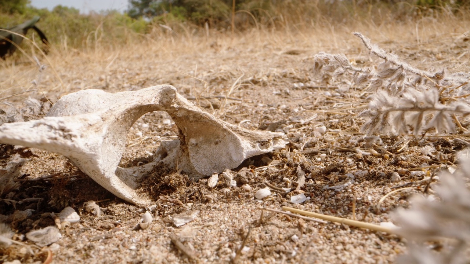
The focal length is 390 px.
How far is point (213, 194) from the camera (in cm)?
27.0
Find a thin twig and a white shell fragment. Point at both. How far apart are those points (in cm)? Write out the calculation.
Thin twig: at (342, 220), depth ≈ 21.8 cm
White shell fragment: at (44, 235), depth ≈ 22.7 cm
Offset in the image plane ≈ 17.2 cm
Depth offset = 22.7 − 21.8 = 0.9 cm
Straight-line distance = √(offset in the image plane² + depth offset²) = √(17.2² + 0.9²) = 17.2 cm
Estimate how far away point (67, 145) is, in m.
0.210
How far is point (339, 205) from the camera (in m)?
0.240
